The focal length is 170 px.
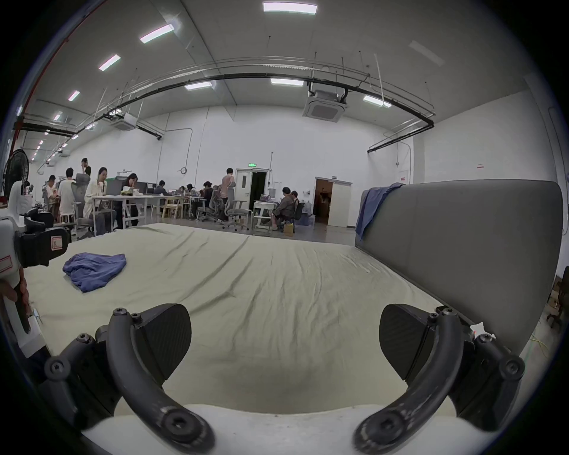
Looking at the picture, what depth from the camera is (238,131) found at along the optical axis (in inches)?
262.01

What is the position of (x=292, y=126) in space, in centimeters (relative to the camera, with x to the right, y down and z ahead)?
(38.3, -451.9, 664.5)

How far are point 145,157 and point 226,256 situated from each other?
1009.5 centimetres

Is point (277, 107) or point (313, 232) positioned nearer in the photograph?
point (313, 232)

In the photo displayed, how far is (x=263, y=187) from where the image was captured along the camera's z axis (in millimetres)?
7093

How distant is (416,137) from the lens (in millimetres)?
5354

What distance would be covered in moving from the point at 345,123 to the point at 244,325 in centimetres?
857.5

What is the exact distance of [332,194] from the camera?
23.438 feet

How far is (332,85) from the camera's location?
2797 mm

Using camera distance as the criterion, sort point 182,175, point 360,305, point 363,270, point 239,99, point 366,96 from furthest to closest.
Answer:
1. point 182,175
2. point 239,99
3. point 366,96
4. point 363,270
5. point 360,305

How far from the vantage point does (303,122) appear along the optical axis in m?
6.612

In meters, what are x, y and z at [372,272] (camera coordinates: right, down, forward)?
(0.464, 0.237, 0.794)

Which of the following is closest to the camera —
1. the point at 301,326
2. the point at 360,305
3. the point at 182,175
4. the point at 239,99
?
the point at 301,326

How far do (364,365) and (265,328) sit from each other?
0.816 feet

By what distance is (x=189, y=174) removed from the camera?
6866 millimetres

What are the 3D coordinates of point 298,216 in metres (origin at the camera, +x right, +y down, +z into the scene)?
(0.382, -0.292, 4.600)

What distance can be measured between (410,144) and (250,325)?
348.03 inches

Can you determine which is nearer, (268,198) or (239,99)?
(268,198)

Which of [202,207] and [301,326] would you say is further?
[202,207]

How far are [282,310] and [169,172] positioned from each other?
9.027m

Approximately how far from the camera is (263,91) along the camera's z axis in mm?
5364

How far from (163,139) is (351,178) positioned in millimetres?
9673

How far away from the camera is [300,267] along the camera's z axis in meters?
0.806
